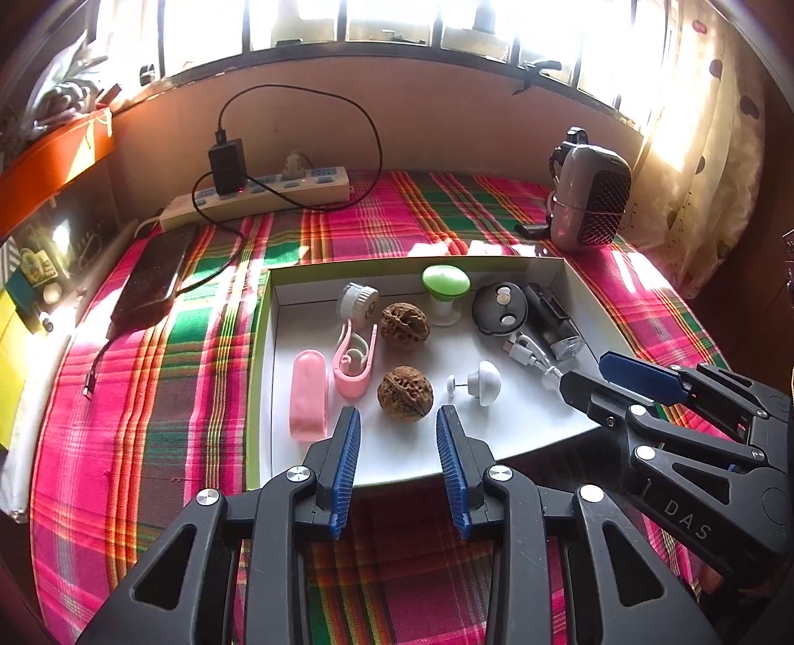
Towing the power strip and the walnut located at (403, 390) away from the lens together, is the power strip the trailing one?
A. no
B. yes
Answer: A
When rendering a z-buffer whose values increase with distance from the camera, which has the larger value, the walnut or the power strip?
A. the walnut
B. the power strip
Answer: B
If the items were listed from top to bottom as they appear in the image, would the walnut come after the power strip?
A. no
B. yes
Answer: B
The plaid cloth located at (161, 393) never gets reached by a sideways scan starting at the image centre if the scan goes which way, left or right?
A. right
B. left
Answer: A
